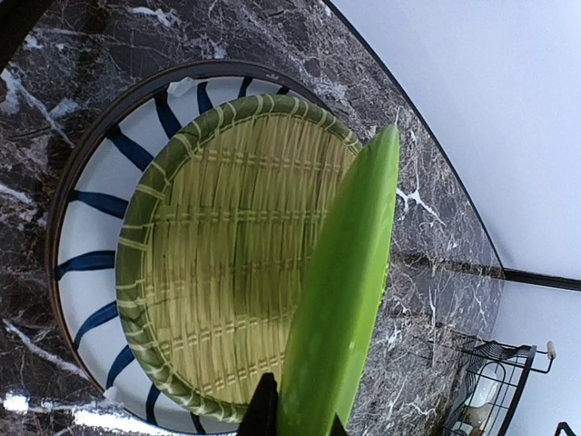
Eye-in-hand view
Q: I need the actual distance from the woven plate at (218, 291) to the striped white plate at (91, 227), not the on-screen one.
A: 64 mm.
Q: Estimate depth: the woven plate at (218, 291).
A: 141 mm.
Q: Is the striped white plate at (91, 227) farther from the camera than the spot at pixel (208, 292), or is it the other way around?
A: The spot at pixel (208, 292).
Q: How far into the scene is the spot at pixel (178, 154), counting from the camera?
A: 118 mm.
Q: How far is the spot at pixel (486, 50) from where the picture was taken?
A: 223 mm.
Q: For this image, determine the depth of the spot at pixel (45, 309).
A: 117 mm.
